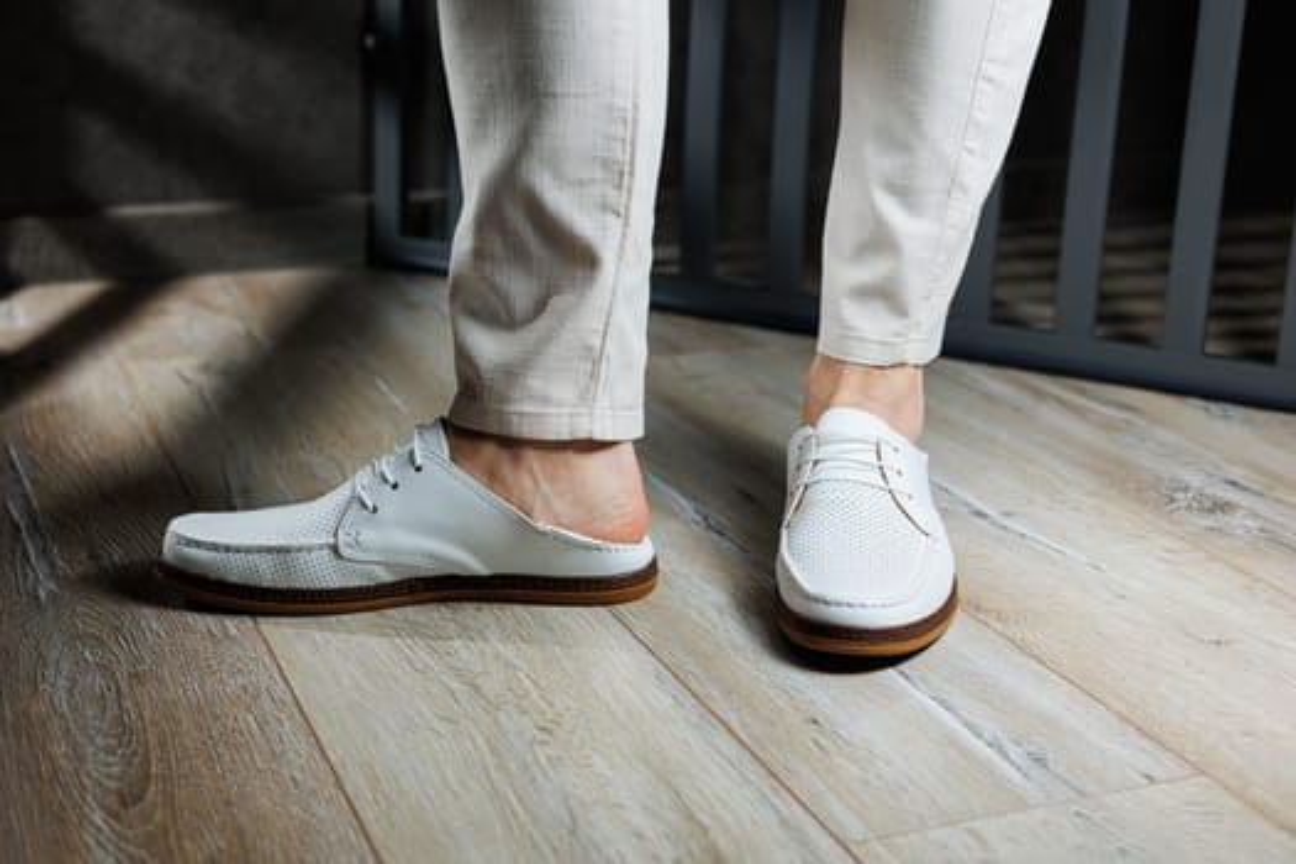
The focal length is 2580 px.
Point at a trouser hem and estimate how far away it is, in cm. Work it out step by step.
Position in the image: (549, 423)
Edge pixels: (448, 415), (643, 428)
Span in pixels = √((643 - 448)² + (428 - 415)²) = 195 px
Physical span ≈ 11.4 cm
Depth = focal length × physical span / span in pixels = 2580 × 11.4 / 195 = 150.8 cm
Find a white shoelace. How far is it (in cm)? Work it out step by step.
Position in the image: (850, 467)
Edge pixels: (798, 470), (899, 467)
Span in pixels = √((899 - 798)² + (470 - 467)²) = 101 px
Physical span ≈ 6.2 cm
Depth = focal length × physical span / span in pixels = 2580 × 6.2 / 101 = 158.4 cm
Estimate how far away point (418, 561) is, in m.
1.54
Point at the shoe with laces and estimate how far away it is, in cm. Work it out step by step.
Position in the image: (396, 546)
Edge pixels: (164, 546), (652, 551)
Span in pixels = √((652 - 164)² + (551 - 546)²) = 488 px
Physical span ≈ 29.1 cm
Depth = focal length × physical span / span in pixels = 2580 × 29.1 / 488 = 153.8 cm
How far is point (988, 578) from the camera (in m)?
1.64
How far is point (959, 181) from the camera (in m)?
1.59
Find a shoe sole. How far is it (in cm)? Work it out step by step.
Position in the image: (408, 593)
Edge pixels: (161, 578), (655, 583)
Span in pixels = √((655 - 161)² + (583 - 578)²) = 494 px
Physical span ≈ 29.7 cm
Depth = focal length × physical span / span in pixels = 2580 × 29.7 / 494 = 155.1 cm
